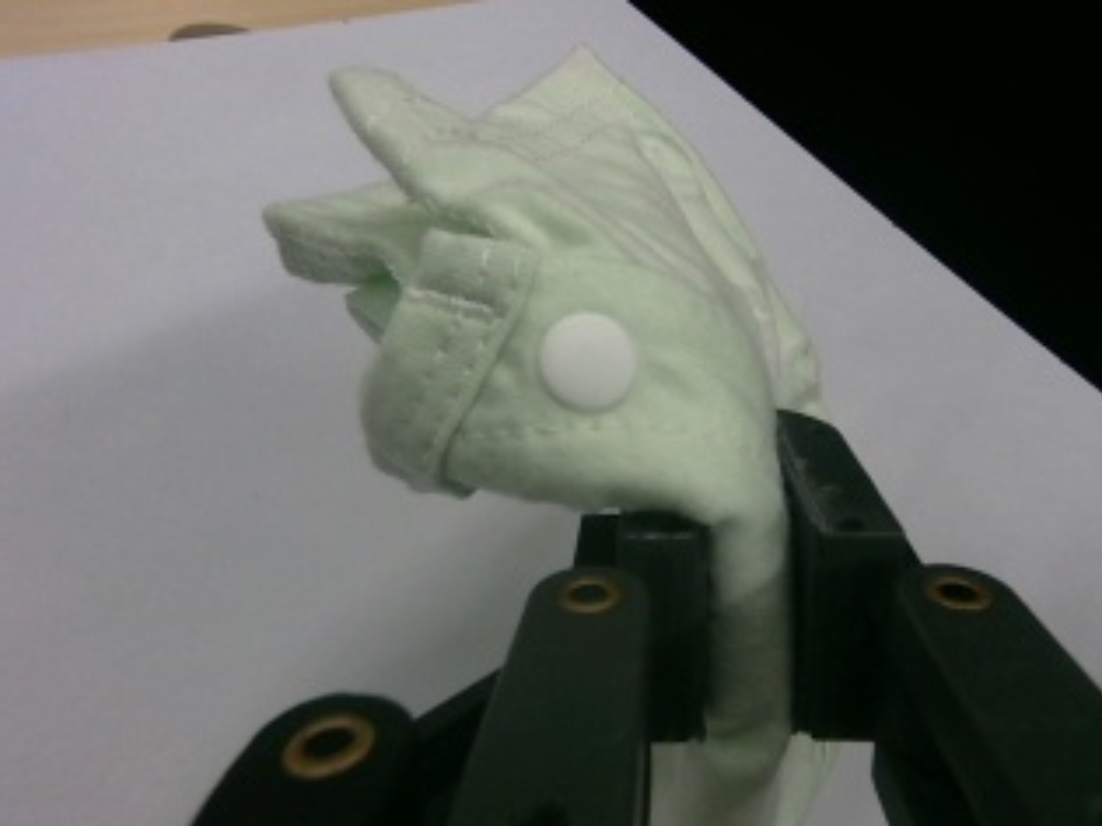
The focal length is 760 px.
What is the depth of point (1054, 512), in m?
0.355
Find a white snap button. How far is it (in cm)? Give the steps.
Pixel: (589, 362)
Opposite edges: (587, 313), (587, 411)
Apparent size = 411 - 313 = 98 px
True size ≈ 1.1 cm
Distance = focal length · true size / apparent size = 760 · 1.1 / 98 = 8.5 cm
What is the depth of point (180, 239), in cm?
26.4
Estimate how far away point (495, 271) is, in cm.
7.8
